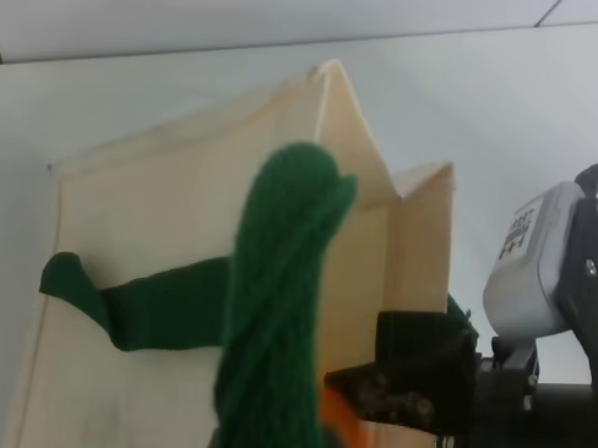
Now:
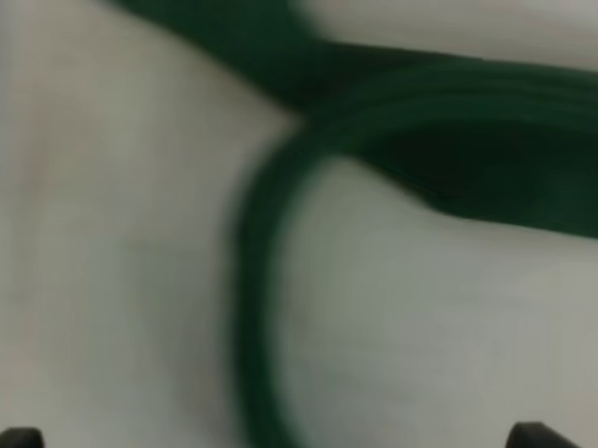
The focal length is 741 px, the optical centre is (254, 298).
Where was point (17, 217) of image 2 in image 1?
[34, 404]
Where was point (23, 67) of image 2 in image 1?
[48, 330]
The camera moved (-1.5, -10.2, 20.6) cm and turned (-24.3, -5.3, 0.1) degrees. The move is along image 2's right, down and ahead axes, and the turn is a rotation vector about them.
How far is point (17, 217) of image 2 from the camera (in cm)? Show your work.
Match in image 1: (34, 404)
Lens distortion: small
Without the rotation = (34, 404) rotated by (24.3, 5.3, -0.1) degrees = (102, 85)
Parallax in y = 85 − 217 = -132 px
Pixels from centre = 85 − 298 = -213 px
Depth = (focal length × move down − pixels from centre × move ahead) / parallax = (741 × (-10.2) − (-213) × 20.6) / (-132) = (-7558.2 − (-4387.8)) / (-132) = -3170.4 / (-132) = 24.0 cm
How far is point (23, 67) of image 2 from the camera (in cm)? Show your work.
Match in image 1: (48, 330)
Lens distortion: small
Without the rotation = (48, 330) rotated by (24.3, 5.3, -0.1) degrees = (108, 4)
Parallax in x = 108 − 23 = 85 px
Pixels from centre = 108 − 254 = -146 px
Depth = (focal length × move right − pixels from centre × move ahead) / parallax = (741 × (-1.5) − (-146) × 20.6) / 85 = (-1111.5 − (-3007.6)) / 85 = 1896.1 / 85 = 22.3 cm
